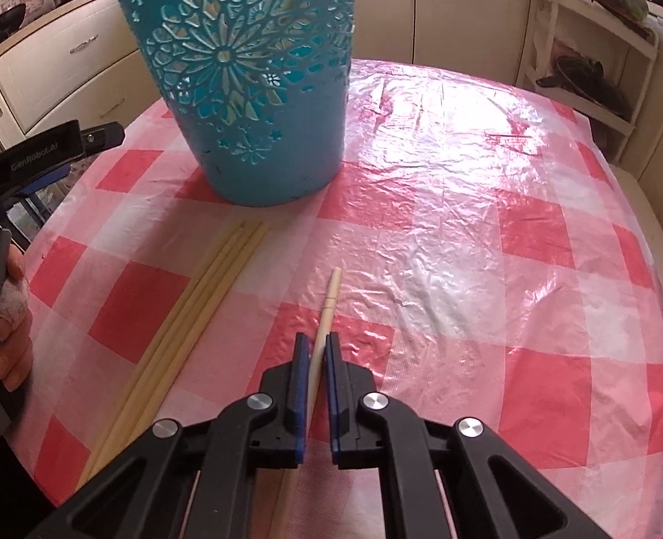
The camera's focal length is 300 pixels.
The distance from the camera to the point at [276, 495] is 0.09 m.
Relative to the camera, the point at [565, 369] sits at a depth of 0.11 m.
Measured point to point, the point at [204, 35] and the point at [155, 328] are 0.14 m apart.
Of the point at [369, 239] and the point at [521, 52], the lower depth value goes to the point at [369, 239].
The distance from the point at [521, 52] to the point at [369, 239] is 1.03 m.
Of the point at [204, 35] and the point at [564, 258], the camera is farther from the point at [564, 258].
